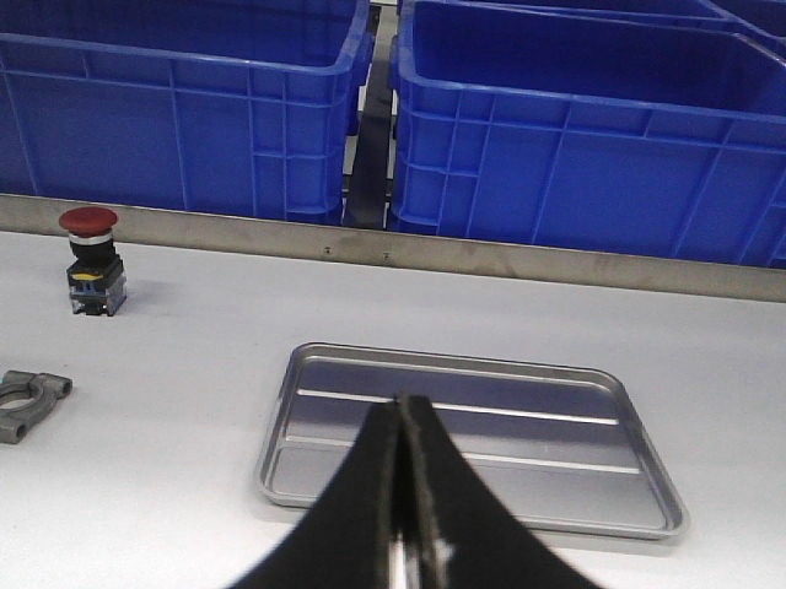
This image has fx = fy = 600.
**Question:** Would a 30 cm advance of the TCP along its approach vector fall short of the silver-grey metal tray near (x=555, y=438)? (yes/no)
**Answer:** No

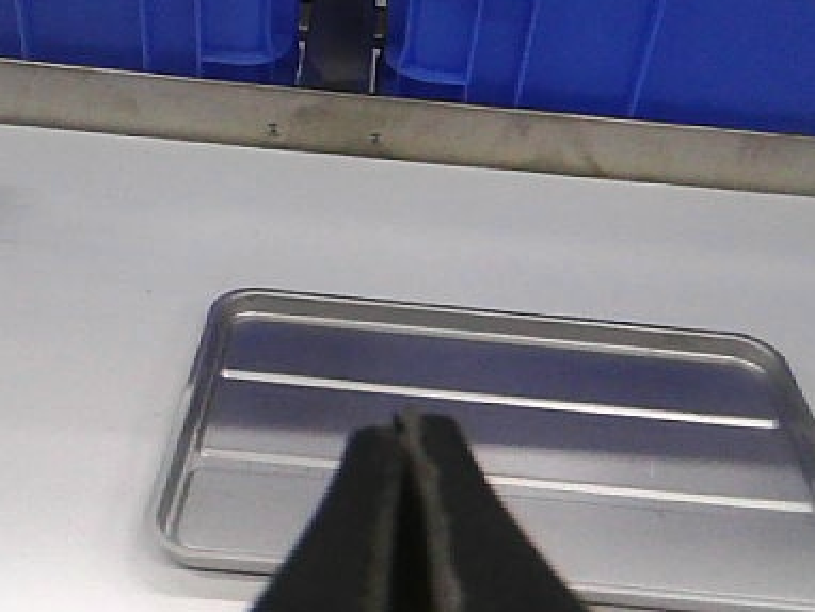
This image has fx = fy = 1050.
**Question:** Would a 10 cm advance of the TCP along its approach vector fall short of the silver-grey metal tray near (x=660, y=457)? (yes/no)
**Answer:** Yes

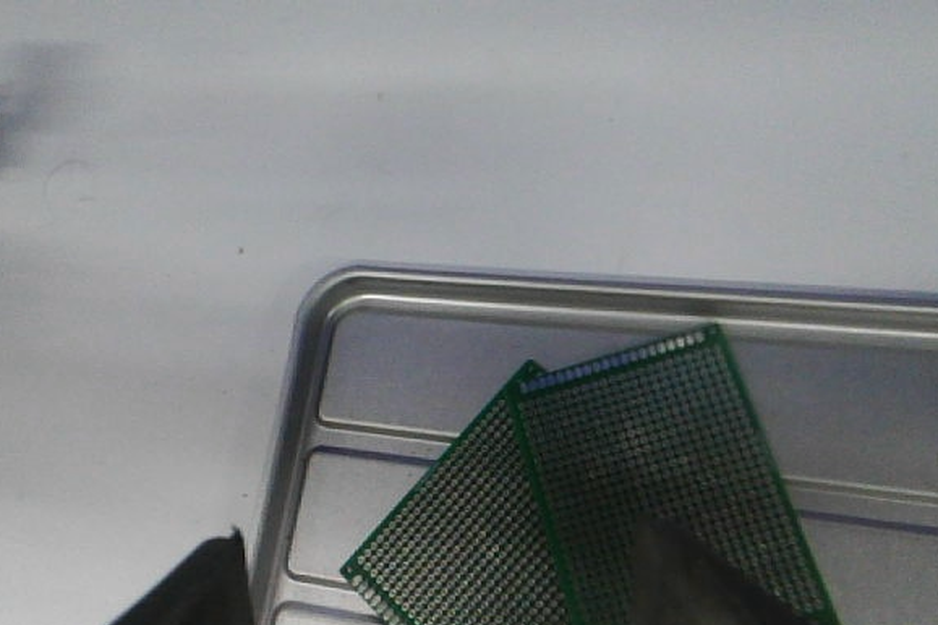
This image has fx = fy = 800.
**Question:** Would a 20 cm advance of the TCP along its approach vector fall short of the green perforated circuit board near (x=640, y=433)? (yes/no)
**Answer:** No

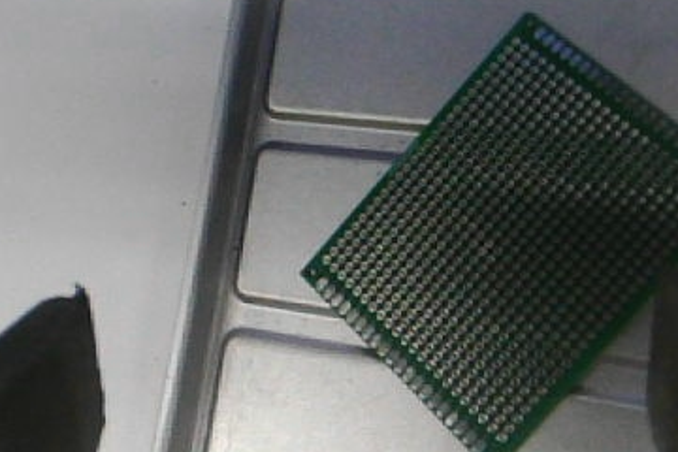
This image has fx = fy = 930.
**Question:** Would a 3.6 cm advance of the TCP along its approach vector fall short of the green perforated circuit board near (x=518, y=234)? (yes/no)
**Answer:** Yes

